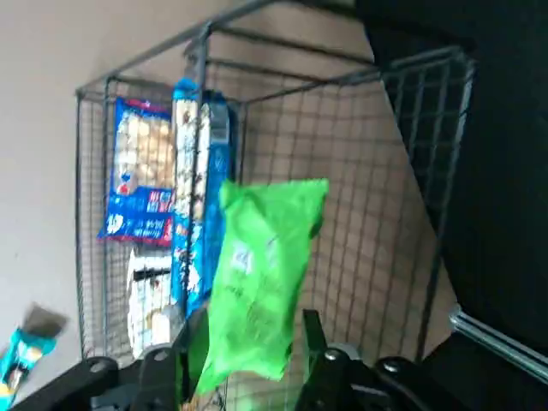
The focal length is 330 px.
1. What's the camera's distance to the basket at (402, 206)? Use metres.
Roughly 0.725 m.
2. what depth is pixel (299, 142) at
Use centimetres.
About 59.6 cm.
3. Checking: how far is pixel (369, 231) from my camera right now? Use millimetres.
I'd say 702 mm.
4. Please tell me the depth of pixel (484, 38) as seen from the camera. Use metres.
It's 0.452 m away.
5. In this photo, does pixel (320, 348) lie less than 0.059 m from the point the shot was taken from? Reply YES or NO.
NO
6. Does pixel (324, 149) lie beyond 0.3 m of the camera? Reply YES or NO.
YES
